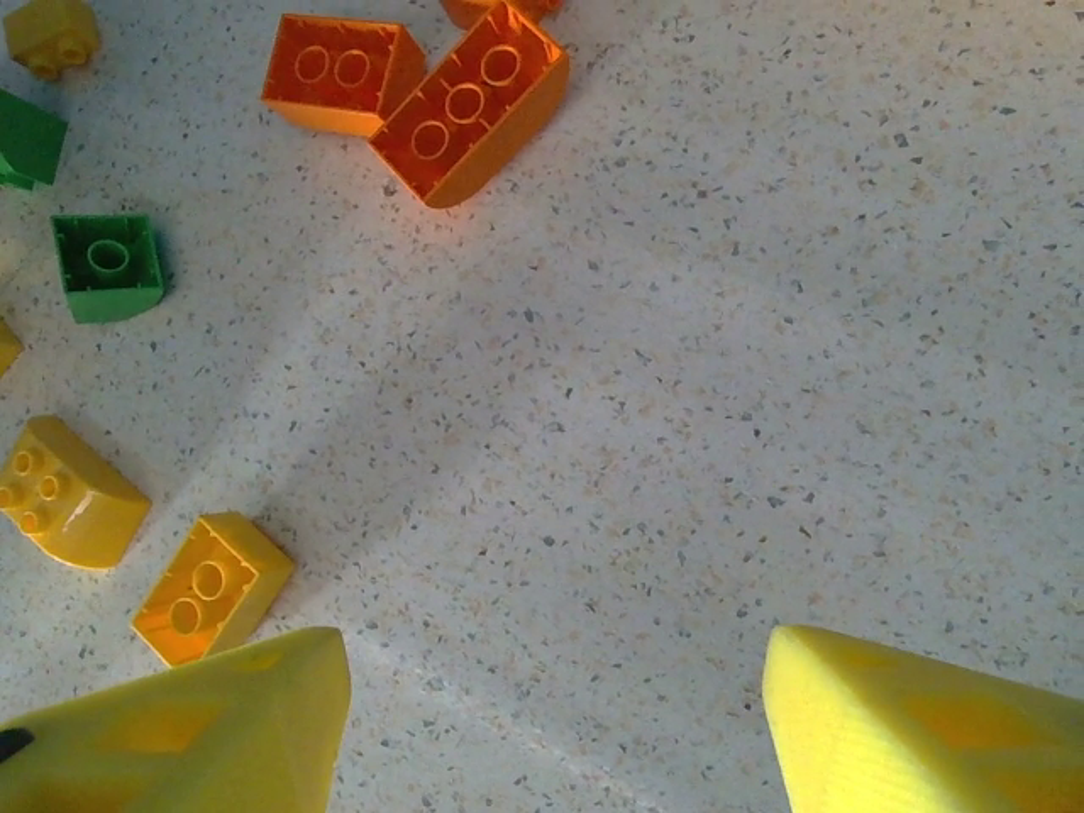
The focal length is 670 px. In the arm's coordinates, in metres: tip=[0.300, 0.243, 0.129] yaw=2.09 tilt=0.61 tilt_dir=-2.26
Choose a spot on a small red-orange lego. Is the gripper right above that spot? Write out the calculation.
Small red-orange lego: pixel (498, 88)
Going straight down, the gripper lands at: (646, 563)
Error right in the picture ~ -0.039 m
Error up in the picture ~ 0.148 m
Picture right, in the arm's axes = (cos(yaw), sin(yaw)) = (cos(2.09), sin(2.09)) = (-0.496, 0.868)
Picture up, in the arm's axes = (-sin(yaw), cos(yaw)) = (-0.868, -0.496)
Move = error right * picture right + error up * picture up = -0.039 * (-0.496, 0.868) + 0.148 * (-0.868, -0.496) = (-0.109, -0.107) m
Target = tip + move = (0.300, 0.243) + (-0.109, -0.107) = (0.191, 0.136) m
Length of the move = sqrt((-0.109)**2 + (-0.107)**2) = 0.153 m
Lined up (within 0.02 m)? 0.153 >= 0.02, so no
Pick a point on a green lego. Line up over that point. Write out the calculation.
Green lego: pixel (110, 270)
Going straight down, the gripper lands at: (646, 563)
Error right in the picture ~ -0.191 m
Error up in the picture ~ 0.106 m
Picture right, in the arm's axes = (cos(yaw), sin(yaw)) = (cos(2.09), sin(2.09)) = (-0.496, 0.868)
Picture up, in the arm's axes = (-sin(yaw), cos(yaw)) = (-0.868, -0.496)
Move = error right * picture right + error up * picture up = -0.191 * (-0.496, 0.868) + 0.106 * (-0.868, -0.496) = (0.003, -0.218) m
Target = tip + move = (0.300, 0.243) + (0.003, -0.218) = (0.303, 0.025) m
Length of the move = sqrt(0.003**2 + (-0.218)**2) = 0.218 m
Lined up to begin with (within 0.02 m)? 0.218 >= 0.02, so no
